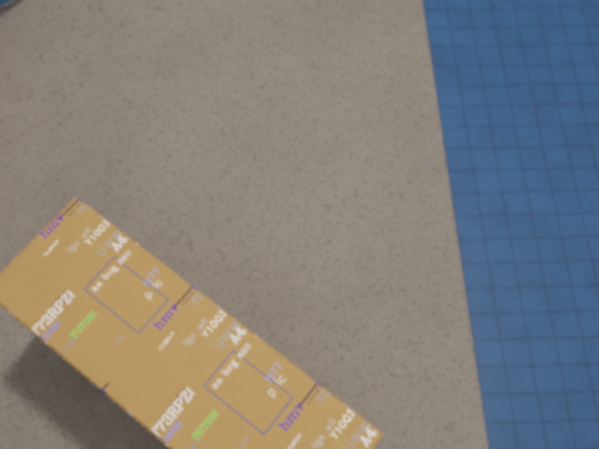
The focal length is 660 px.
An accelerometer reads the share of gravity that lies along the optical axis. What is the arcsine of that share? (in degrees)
65°
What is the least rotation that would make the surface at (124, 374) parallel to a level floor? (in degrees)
0°
